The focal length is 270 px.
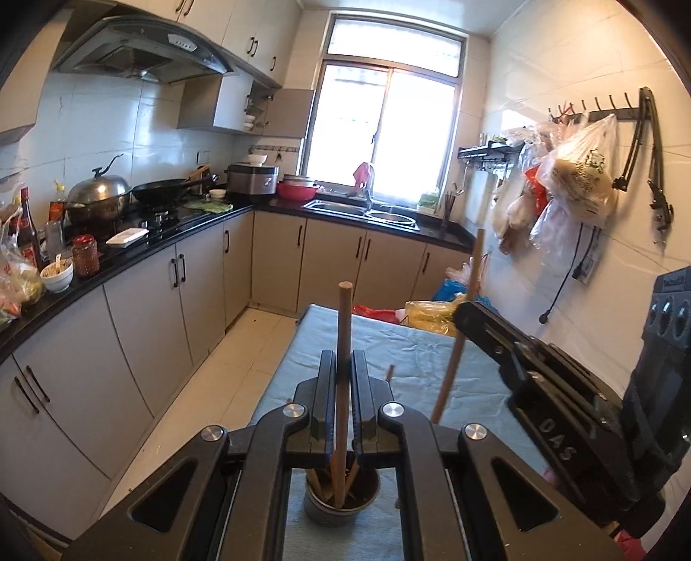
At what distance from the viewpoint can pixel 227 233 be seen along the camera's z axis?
51.49 inches

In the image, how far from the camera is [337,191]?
6.786ft

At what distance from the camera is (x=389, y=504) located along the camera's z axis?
0.922 feet

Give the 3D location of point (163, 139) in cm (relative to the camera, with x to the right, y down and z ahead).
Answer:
(-107.1, -89.0, 111.9)

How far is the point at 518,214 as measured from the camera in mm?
899

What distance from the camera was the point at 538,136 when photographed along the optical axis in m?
0.655

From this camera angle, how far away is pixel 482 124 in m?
1.528

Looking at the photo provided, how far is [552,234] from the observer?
0.663 meters

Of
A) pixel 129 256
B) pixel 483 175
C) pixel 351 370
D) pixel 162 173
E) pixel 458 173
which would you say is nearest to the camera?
pixel 351 370

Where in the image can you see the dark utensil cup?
[341, 502]

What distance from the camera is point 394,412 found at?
0.251ft

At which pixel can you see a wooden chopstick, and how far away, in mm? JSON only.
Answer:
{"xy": [344, 328], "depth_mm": 108}

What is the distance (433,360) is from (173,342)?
1.067 m

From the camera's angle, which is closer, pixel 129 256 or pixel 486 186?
pixel 129 256

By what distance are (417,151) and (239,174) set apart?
1.356 meters

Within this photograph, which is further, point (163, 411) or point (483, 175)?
point (483, 175)

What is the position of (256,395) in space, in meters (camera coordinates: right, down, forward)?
(-0.441, 0.542, 1.216)

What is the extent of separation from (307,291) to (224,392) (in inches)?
34.30

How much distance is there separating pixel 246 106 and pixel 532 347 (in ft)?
6.495
